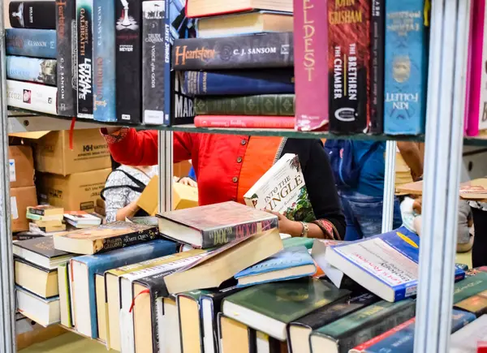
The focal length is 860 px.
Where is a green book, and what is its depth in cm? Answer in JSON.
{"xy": [280, 303], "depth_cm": 151.1}
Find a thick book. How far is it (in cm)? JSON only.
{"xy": [383, 264], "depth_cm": 156.6}
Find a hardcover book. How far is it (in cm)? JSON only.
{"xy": [214, 224], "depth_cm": 182.9}
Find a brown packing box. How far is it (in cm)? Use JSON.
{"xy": [66, 157], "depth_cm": 417.2}
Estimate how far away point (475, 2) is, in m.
1.232
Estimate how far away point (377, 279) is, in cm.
152.1
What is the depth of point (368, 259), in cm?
157.3
